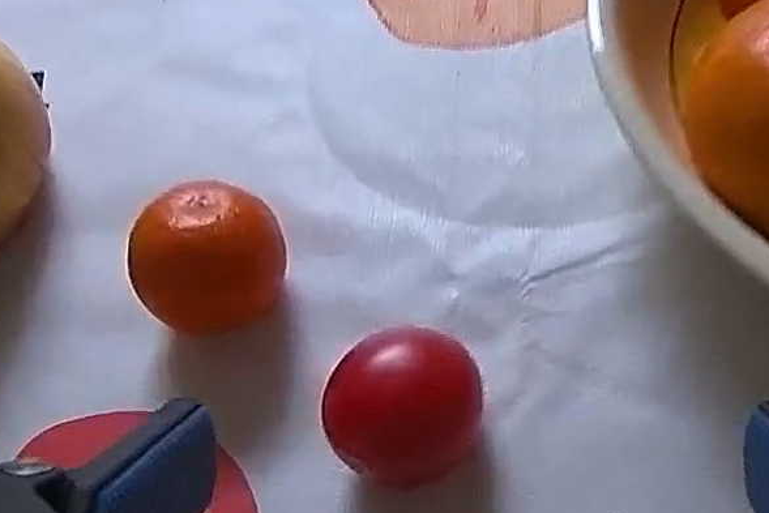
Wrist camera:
- Does the red cherry tomato at (x=406, y=392) stretch wider than 10 mm?
- Yes.
- So how far away from us is the red cherry tomato at (x=406, y=392) in this picture? No need to be exact.
- Around 186 mm.
